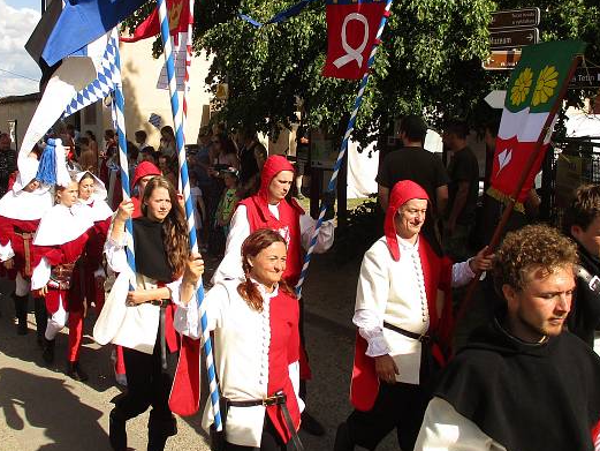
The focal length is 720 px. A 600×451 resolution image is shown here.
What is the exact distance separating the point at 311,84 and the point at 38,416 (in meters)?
4.26

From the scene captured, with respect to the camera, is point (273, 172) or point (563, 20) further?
point (563, 20)

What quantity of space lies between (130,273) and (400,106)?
4.42m

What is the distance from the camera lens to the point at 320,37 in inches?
302

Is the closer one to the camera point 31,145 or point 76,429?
point 31,145

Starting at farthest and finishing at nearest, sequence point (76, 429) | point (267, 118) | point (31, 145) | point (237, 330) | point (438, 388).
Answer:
point (267, 118), point (76, 429), point (31, 145), point (237, 330), point (438, 388)

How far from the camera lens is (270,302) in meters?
3.57

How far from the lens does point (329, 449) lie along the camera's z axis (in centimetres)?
503

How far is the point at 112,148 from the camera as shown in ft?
45.5

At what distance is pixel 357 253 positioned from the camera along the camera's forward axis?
1006 cm

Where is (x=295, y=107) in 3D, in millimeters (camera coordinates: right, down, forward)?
(-61, -1498, 9171)

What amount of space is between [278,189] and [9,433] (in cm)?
260

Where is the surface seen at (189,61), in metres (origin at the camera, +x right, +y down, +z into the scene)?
(-1.12, -1.65, 7.17)

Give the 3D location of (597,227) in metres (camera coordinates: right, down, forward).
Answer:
(1.36, 0.01, 3.45)

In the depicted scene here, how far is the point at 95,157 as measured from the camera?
34.2 feet

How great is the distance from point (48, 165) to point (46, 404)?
2434 millimetres

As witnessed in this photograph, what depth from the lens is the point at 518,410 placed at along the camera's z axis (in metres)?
2.36

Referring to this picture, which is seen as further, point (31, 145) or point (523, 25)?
point (523, 25)

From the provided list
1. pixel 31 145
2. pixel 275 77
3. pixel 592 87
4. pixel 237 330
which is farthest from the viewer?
pixel 275 77

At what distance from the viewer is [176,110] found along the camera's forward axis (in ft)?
11.6

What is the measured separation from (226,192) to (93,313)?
9.08 feet

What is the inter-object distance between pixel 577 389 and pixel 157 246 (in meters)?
2.93

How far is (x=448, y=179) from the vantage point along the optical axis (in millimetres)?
6420
